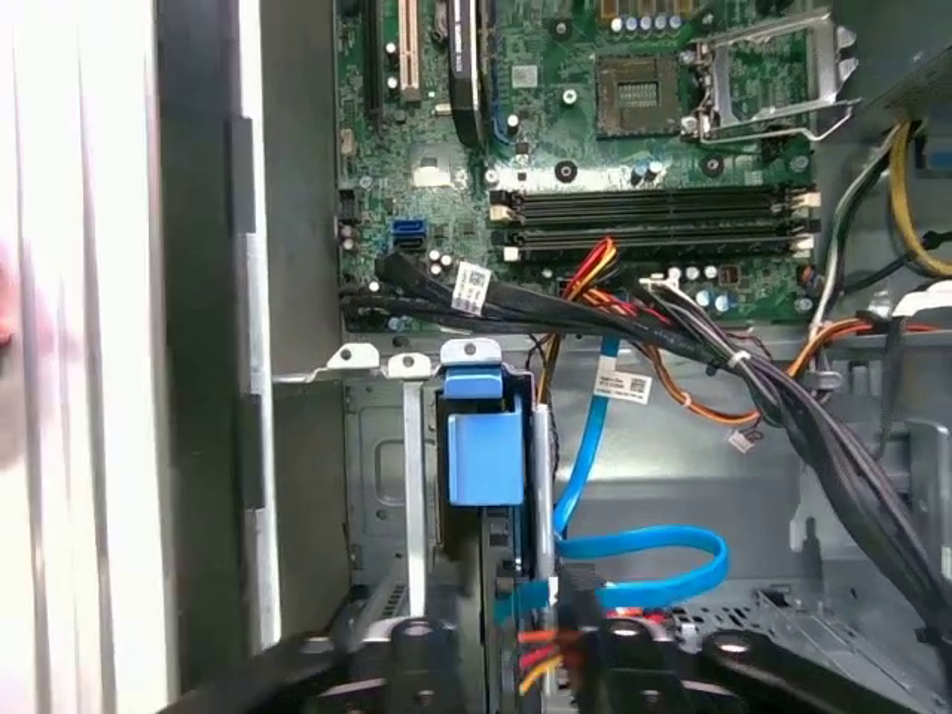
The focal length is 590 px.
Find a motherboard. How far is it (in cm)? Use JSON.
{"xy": [516, 133], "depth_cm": 30.6}
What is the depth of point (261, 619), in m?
0.162
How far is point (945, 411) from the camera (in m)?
0.211
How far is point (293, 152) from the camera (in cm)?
23.7
